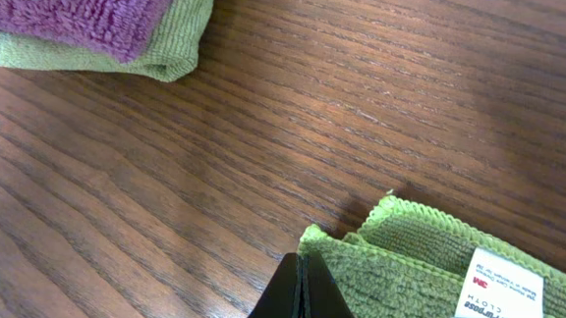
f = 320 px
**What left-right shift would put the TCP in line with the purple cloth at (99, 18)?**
left: 2.7 inches

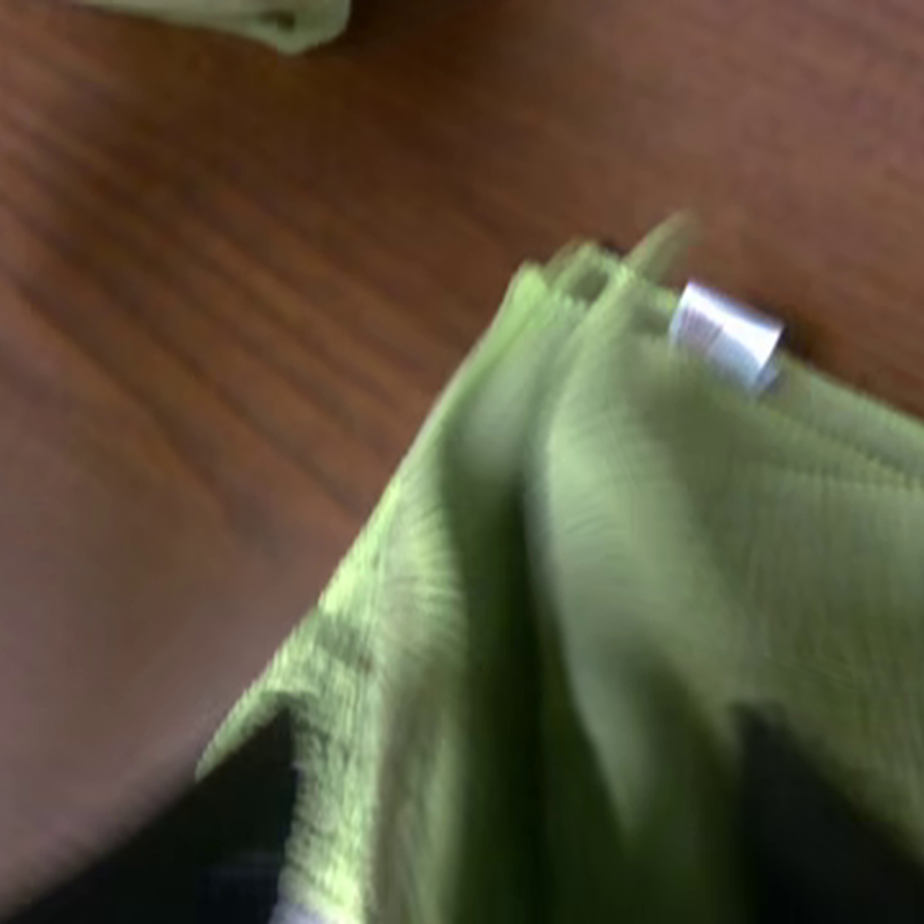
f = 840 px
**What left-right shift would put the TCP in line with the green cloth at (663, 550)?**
right: 1.2 inches

